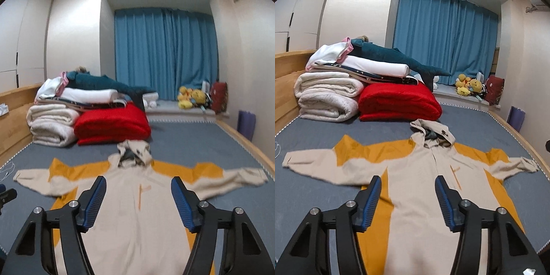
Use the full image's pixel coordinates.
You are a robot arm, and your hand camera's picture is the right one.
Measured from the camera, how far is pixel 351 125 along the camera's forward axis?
0.798 meters

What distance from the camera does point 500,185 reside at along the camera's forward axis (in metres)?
0.475

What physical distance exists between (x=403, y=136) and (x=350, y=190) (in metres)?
0.443

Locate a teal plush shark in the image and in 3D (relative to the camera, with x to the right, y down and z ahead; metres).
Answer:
(388,55), at (-0.180, -0.634, 0.847)

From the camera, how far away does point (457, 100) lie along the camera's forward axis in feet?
4.507

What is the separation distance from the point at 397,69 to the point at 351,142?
570 mm

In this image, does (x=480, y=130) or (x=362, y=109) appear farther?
(x=480, y=130)

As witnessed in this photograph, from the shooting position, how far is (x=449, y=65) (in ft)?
5.715

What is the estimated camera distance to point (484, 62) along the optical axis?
166.0 cm

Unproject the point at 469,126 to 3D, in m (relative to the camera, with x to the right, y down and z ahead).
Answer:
(0.470, -0.095, 1.005)

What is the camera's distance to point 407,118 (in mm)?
898

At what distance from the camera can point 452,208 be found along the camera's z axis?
0.074 meters

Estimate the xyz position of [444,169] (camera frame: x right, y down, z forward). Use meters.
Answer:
(0.137, 0.140, 0.538)

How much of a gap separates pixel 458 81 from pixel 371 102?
114.8 cm

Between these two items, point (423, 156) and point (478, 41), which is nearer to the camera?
point (423, 156)

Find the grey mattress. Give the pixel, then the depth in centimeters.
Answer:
[303, 201], 30.5 centimeters

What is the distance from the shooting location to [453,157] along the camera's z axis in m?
0.625

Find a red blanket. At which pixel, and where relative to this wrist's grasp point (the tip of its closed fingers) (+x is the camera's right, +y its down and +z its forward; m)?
(398, 101), offset (-0.081, -0.267, 0.674)

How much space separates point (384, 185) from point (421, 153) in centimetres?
24.9

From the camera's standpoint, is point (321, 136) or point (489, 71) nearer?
point (321, 136)
